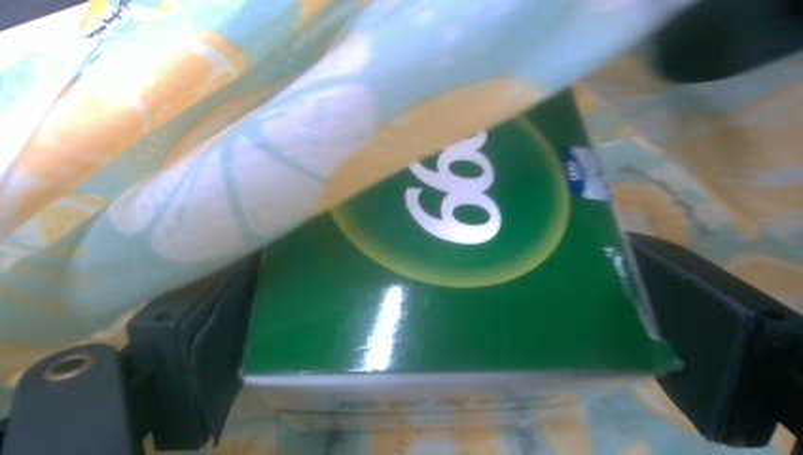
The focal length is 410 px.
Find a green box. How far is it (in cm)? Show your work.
Location: (453, 306)
Edges: (247, 380), (618, 231)
Size in the image = √((618 - 247)² + (380 - 231)²) = 400 px
Actual size ≈ 6.8 cm
Distance from the camera = focal length × actual size / size in the image = 410 × 6.8 / 400 = 7.0 cm
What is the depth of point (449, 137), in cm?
6.1
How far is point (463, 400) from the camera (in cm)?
7.7
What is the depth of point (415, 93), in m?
0.062
